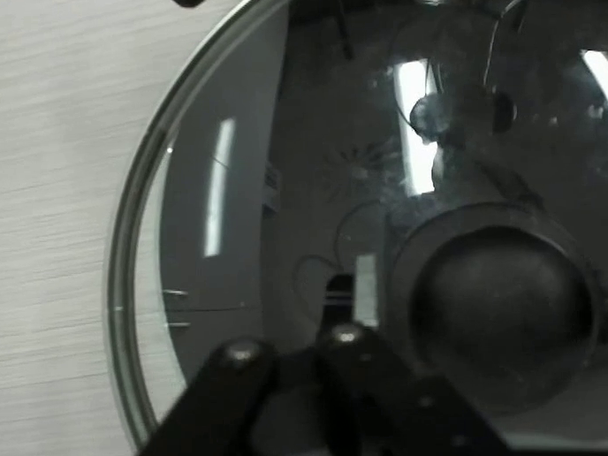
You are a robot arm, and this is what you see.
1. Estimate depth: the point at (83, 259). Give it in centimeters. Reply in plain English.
Looks like 38.5 cm.
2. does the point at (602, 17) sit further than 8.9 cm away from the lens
Yep
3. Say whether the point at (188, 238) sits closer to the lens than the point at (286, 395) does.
Nope
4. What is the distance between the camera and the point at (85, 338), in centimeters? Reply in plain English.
The point at (85, 338) sits about 39.0 cm away.
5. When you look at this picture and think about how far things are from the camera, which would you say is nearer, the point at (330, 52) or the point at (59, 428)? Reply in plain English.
The point at (330, 52) sits closer.
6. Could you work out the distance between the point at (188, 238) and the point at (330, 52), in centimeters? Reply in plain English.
About 8.1 cm apart.
